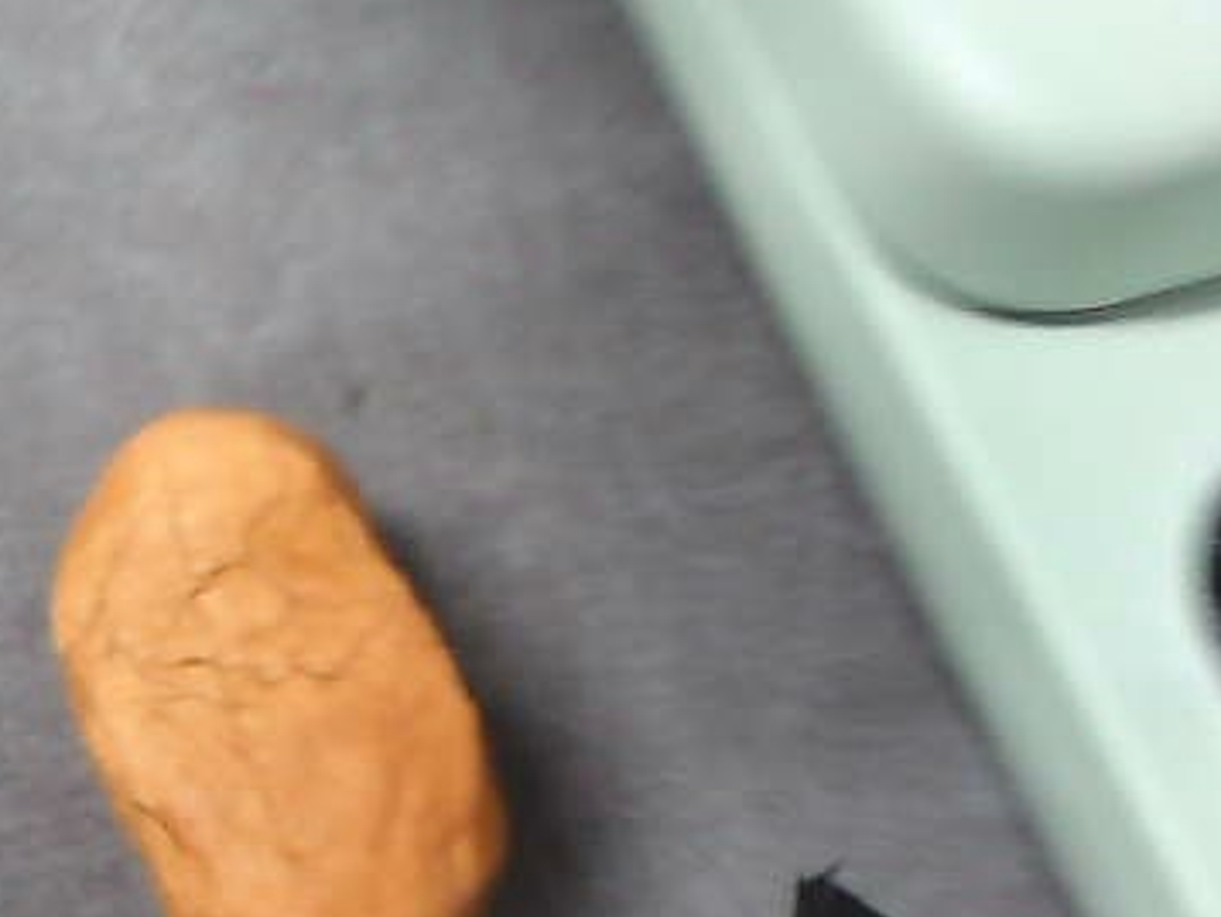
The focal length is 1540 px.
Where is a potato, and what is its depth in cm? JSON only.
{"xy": [278, 723], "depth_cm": 19.7}
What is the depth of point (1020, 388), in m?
0.203
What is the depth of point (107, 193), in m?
0.284
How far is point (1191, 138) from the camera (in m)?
0.183
